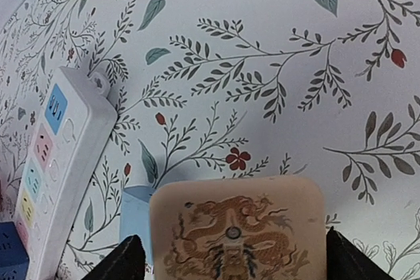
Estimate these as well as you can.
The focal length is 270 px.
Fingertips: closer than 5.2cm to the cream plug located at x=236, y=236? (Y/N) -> Y
